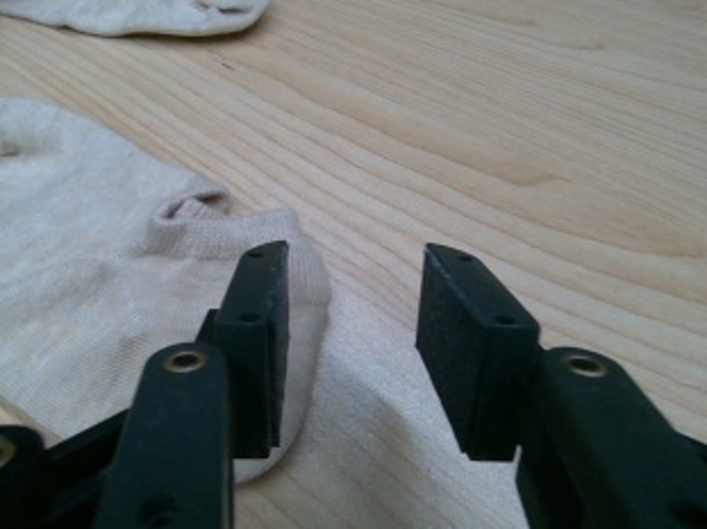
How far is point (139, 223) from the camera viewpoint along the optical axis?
0.150 m

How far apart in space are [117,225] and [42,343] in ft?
0.142

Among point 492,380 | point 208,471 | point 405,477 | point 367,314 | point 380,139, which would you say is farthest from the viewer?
point 380,139

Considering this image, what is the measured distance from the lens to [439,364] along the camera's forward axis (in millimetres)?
92

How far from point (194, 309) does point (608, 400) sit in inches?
3.98

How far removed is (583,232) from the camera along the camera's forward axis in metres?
0.162

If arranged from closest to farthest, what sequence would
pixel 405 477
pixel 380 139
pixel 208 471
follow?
pixel 208 471 < pixel 405 477 < pixel 380 139

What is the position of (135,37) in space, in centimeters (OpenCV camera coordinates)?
(-9.9, -10.3, 21.5)

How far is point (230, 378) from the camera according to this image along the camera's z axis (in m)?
0.072

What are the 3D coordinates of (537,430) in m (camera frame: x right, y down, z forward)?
(0.025, 0.023, 0.070)

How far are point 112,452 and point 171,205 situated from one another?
3.71 inches

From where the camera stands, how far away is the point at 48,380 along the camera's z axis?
0.118 meters

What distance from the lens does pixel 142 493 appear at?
0.154 ft

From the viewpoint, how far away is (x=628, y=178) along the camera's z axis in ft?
0.586

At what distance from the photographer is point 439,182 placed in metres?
0.171

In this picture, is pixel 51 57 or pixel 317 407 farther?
pixel 51 57

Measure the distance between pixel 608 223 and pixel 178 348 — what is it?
0.475 feet

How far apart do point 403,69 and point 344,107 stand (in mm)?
38

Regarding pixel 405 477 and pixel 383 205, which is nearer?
pixel 405 477

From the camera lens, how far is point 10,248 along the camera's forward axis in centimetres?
14.1

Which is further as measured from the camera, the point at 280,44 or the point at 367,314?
the point at 280,44

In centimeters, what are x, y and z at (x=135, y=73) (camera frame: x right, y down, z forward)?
(-9.1, -8.0, 19.9)
